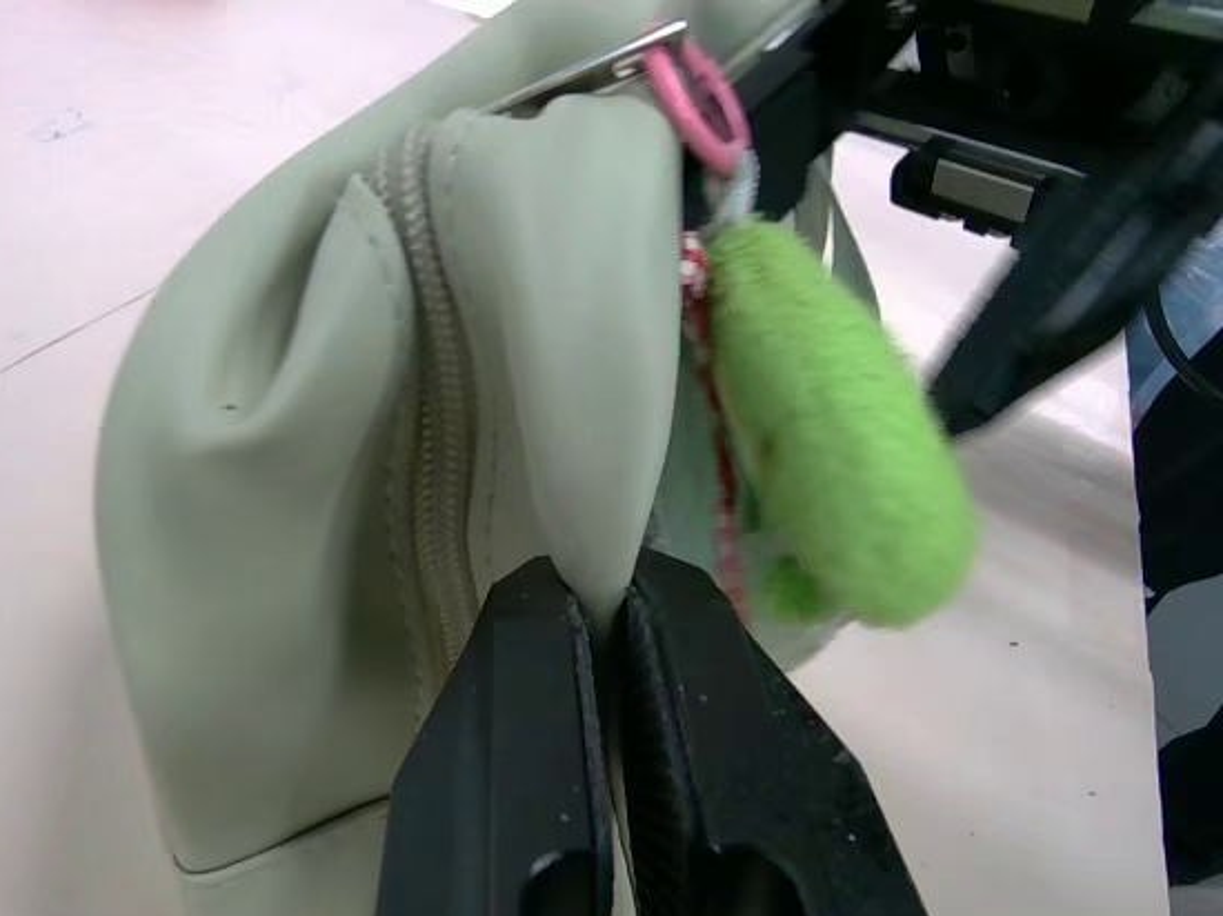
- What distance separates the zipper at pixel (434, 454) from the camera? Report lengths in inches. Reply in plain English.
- The camera sees the zipper at pixel (434, 454) at a depth of 4.0 inches.
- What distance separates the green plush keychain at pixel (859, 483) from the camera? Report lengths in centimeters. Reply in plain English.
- In this image, the depth of the green plush keychain at pixel (859, 483) is roughly 9.2 centimeters.
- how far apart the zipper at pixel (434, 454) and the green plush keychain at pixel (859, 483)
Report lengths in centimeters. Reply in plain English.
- Between the zipper at pixel (434, 454) and the green plush keychain at pixel (859, 483), the distance is 4.6 centimeters.
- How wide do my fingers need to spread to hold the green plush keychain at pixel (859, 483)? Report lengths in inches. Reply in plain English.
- The green plush keychain at pixel (859, 483) is roughly 0.8 inches across.
